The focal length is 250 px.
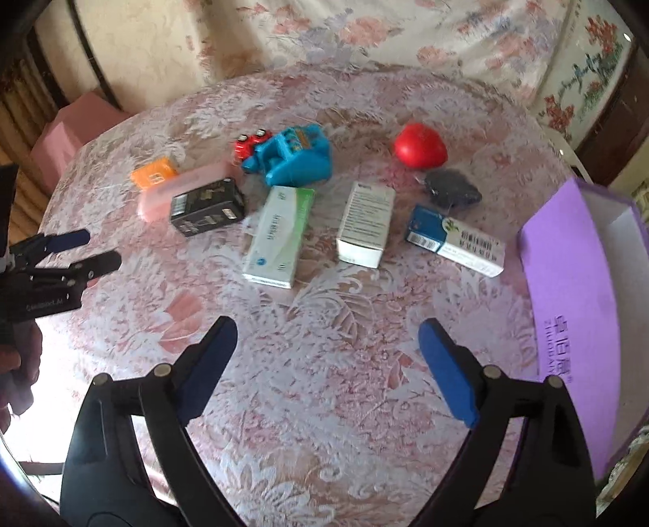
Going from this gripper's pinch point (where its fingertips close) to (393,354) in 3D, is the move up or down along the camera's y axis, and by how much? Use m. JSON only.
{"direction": "down", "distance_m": 0.054}

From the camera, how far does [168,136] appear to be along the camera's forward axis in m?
0.366

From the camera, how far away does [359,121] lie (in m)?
0.336

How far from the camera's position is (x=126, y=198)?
0.311 meters

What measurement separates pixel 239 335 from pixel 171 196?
0.630 feet

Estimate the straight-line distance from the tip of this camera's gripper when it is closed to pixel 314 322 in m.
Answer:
0.096

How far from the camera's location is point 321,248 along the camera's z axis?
250 millimetres

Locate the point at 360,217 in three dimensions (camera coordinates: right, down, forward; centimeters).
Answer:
(2.8, -3.2, 21.7)

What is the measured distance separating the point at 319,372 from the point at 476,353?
152mm

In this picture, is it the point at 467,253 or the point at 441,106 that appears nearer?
the point at 467,253

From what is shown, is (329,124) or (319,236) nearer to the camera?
(319,236)

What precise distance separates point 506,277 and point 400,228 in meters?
0.138

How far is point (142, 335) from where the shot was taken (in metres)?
0.219

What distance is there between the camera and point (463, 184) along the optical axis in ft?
0.857

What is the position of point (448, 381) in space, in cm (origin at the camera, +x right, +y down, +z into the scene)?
(4.6, 4.9, 7.8)

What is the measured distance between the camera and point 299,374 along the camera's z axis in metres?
0.201

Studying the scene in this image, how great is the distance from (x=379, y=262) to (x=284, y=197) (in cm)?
11.8

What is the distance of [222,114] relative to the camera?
1.226 ft

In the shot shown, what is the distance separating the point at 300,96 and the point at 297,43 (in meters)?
0.360

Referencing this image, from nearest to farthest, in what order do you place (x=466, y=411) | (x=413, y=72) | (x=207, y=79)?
(x=466, y=411) < (x=413, y=72) < (x=207, y=79)

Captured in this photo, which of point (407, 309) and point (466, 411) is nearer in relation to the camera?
point (466, 411)

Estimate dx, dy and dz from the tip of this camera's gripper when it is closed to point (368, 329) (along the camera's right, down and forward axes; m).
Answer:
(0.035, 0.032, 0.086)

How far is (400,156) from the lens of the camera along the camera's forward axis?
270 mm

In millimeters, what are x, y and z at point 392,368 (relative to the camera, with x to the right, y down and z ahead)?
(56, 102, 199)

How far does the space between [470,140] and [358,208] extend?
25.9 centimetres

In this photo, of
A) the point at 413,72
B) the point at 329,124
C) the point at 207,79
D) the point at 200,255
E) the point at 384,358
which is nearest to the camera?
the point at 384,358

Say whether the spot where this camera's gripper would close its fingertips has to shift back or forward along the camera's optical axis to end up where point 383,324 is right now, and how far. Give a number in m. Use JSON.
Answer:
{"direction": "forward", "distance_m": 0.087}
